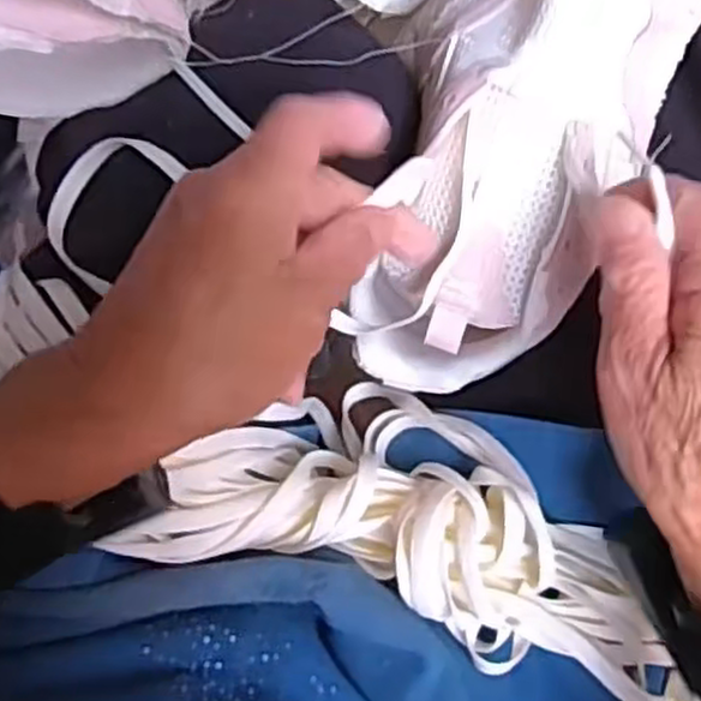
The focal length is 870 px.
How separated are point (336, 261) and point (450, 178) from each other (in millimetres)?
91

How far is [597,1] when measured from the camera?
0.32m

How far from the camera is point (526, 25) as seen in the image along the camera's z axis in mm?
330

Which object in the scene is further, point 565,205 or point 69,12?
point 565,205

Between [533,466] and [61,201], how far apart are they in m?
0.23

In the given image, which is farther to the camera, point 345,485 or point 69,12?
point 345,485

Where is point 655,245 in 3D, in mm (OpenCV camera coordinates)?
(100, -34, 277)

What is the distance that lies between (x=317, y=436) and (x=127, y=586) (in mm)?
130

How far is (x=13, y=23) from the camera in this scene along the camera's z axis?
0.29 meters

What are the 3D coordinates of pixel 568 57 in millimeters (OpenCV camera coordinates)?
(86, -116, 330)

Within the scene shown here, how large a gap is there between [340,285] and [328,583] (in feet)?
0.45

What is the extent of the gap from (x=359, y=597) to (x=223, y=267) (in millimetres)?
168

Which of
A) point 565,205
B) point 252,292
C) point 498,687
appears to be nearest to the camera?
point 252,292

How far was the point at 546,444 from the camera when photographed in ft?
1.24

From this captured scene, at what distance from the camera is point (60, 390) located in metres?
0.26

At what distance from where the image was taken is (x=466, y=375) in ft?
1.30

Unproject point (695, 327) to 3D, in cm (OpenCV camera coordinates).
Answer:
(10.7, -0.7, 26.3)

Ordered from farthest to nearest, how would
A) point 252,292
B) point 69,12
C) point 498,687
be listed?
point 498,687
point 69,12
point 252,292

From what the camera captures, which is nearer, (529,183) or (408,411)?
(529,183)

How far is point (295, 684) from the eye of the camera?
35.9 cm

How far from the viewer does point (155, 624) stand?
35.6 cm

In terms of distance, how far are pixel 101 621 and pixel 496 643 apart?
0.524 feet

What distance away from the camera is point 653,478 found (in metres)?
0.27
